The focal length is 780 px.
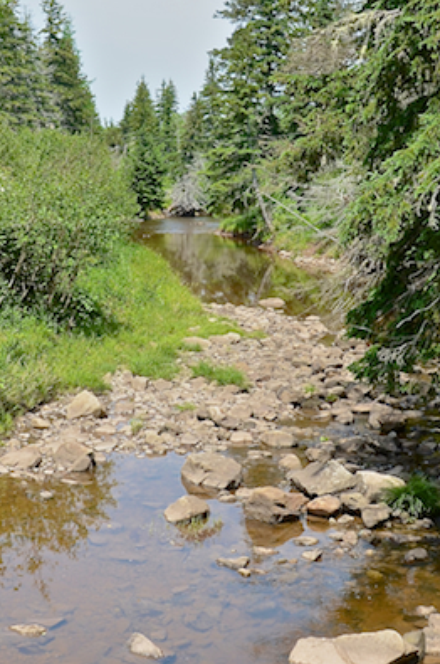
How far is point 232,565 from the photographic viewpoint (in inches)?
365

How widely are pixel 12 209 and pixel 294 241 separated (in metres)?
22.3

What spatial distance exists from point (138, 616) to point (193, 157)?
66716mm

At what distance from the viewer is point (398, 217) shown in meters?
8.14

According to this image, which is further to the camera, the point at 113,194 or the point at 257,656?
the point at 113,194

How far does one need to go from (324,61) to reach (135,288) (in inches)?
413

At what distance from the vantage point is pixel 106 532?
404 inches

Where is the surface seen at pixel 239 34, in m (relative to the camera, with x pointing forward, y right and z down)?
(41.43, 1.02, -15.88)

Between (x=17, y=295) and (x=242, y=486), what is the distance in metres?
7.66

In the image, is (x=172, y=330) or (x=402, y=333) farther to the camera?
(x=172, y=330)

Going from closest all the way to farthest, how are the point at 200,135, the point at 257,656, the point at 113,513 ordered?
the point at 257,656, the point at 113,513, the point at 200,135

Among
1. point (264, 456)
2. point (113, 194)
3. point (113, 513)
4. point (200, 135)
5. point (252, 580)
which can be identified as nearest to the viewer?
point (252, 580)

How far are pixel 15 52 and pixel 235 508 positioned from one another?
47.5 meters

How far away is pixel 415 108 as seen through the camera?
909 centimetres

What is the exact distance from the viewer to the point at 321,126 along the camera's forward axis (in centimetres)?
1128

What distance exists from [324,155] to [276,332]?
10964mm

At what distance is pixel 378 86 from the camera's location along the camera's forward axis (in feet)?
30.6

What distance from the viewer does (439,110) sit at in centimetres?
862

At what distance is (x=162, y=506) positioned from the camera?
11.0 meters

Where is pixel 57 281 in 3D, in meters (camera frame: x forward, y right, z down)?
(17.46, -3.63, -1.14)

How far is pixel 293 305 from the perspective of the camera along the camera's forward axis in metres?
27.2

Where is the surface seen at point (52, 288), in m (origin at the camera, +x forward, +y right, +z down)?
(17.53, -3.75, -0.99)

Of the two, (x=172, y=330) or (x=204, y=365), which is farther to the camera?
(x=172, y=330)
